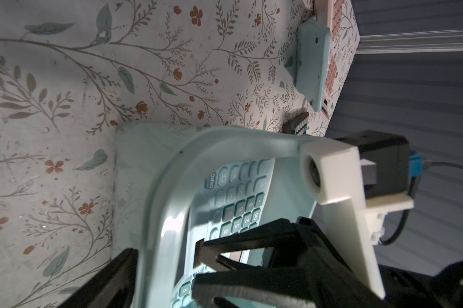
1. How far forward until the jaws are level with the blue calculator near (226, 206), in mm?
81 mm
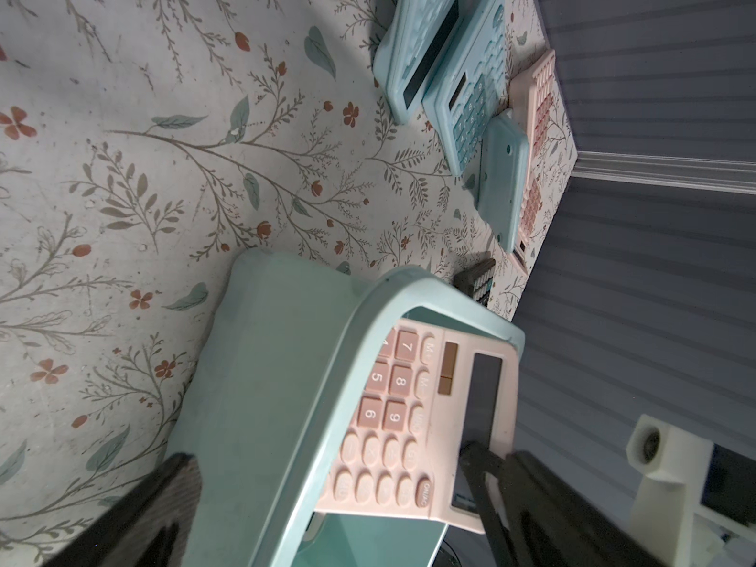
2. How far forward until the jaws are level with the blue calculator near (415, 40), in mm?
192 mm
